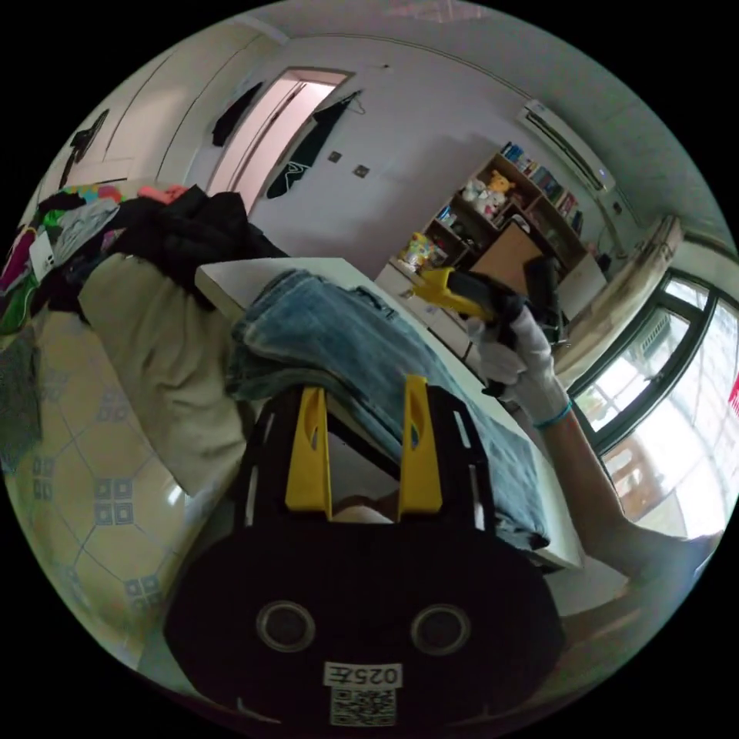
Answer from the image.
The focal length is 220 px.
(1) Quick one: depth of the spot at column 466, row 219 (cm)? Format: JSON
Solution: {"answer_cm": 118.2}
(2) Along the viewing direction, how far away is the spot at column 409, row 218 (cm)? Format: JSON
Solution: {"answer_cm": 136.9}
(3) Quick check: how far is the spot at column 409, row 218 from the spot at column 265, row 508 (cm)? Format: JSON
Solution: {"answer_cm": 183.7}
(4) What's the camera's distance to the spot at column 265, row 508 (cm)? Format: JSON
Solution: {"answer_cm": 5.7}
